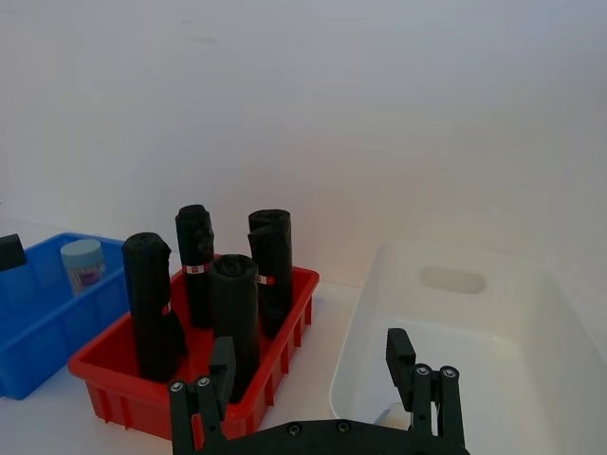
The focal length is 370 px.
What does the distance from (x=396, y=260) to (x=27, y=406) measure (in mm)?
434

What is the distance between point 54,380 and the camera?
1.312 feet

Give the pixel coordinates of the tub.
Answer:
(82, 264)

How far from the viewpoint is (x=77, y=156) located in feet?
2.21

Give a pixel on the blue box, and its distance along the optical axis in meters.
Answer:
(33, 327), 0.376 meters

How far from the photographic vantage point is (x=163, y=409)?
1.020 feet

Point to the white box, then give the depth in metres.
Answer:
(532, 312), 0.425 metres

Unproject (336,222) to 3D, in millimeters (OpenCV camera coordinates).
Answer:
(51, -9, 562)

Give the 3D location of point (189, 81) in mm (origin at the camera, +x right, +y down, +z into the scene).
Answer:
(-168, -217, 552)

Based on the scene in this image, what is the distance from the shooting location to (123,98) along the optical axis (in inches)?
23.46

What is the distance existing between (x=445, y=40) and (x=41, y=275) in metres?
0.63

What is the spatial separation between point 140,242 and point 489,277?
397mm

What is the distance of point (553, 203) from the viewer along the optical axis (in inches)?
17.92

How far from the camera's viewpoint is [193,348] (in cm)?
45.5

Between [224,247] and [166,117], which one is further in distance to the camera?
[224,247]

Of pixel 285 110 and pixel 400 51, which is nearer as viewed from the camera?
pixel 400 51

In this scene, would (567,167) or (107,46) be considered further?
(107,46)

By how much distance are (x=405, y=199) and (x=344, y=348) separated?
281 millimetres

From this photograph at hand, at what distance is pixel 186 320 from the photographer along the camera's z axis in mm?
485

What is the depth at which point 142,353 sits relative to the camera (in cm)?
38.1
